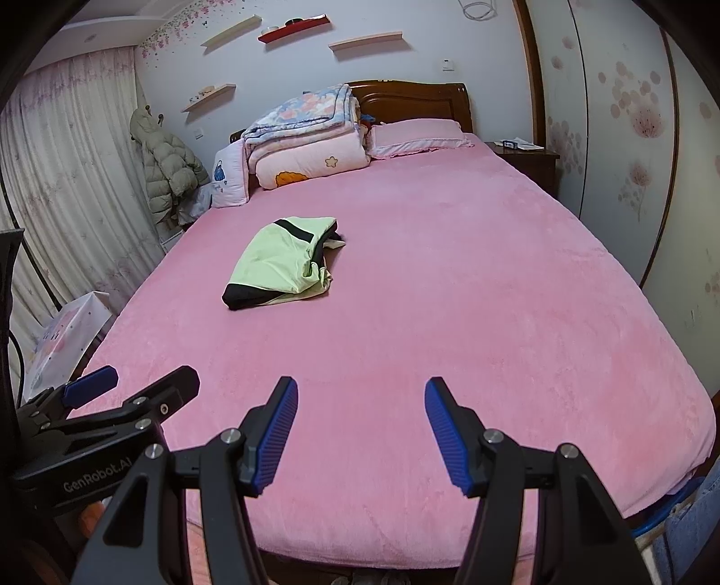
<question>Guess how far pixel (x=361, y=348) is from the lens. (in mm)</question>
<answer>approx. 448 mm</answer>
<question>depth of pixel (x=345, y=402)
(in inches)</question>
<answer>approx. 14.9 in</answer>
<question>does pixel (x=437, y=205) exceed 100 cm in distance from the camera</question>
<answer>no</answer>
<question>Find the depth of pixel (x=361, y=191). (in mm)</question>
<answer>approx. 1016 mm</answer>
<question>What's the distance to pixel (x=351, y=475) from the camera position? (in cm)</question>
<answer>approx. 29.6 cm</answer>
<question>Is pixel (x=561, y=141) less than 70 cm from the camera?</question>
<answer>no</answer>
